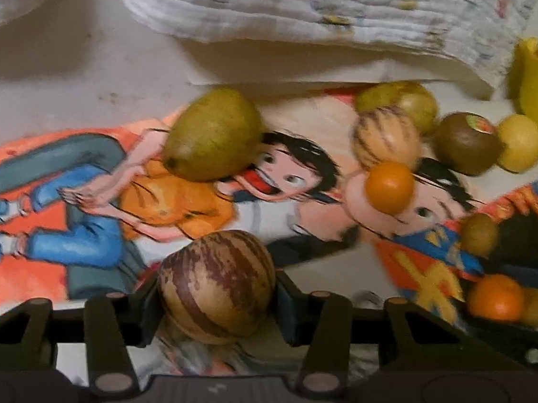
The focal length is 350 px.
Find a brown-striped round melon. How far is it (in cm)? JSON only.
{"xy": [217, 286], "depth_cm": 12.0}
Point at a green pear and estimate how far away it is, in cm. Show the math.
Position in the image: (212, 136)
Endpoints: (185, 179), (246, 98)
Size in pixels = √((246 - 185)² + (179 - 98)²) = 101 px
True size ≈ 6.4 cm
Depth = focal length · true size / size in pixels = 350 · 6.4 / 101 = 22.2 cm
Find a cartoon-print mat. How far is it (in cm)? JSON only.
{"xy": [100, 198], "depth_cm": 21.3}
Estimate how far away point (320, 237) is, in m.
0.200
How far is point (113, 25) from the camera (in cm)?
21.7
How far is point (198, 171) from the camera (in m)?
0.215
